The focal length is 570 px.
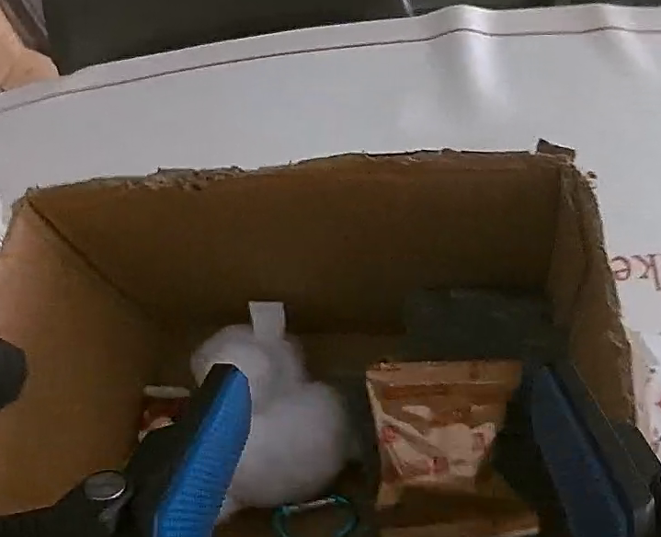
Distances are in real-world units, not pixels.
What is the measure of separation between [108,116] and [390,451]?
405 mm

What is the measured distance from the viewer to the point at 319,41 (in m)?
0.459

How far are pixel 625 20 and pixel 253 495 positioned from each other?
444 millimetres

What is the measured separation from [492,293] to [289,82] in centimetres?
27.8

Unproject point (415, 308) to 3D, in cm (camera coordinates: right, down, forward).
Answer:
(3.9, 1.9, 26.2)

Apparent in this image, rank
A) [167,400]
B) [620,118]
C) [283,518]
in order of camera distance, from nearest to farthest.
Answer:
[283,518]
[167,400]
[620,118]

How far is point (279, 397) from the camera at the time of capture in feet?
0.846

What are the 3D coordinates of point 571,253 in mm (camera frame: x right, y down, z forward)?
(83, -4, 184)

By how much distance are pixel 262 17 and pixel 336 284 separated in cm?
32.4

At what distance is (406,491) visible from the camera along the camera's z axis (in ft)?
0.709

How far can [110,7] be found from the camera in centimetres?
48.9

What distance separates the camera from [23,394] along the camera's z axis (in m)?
0.221

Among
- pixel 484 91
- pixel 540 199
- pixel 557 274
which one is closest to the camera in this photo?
pixel 540 199

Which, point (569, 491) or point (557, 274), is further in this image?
point (557, 274)

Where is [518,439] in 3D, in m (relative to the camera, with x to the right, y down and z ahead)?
(0.075, 0.070, 0.214)

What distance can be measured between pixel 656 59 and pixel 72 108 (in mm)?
530

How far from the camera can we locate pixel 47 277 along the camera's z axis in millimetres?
243

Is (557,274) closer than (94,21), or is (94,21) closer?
(557,274)

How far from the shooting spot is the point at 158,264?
0.265m

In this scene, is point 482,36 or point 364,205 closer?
point 364,205

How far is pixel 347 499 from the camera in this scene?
0.269m

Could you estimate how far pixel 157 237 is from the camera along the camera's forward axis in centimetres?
24.2

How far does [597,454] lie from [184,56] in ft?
1.660
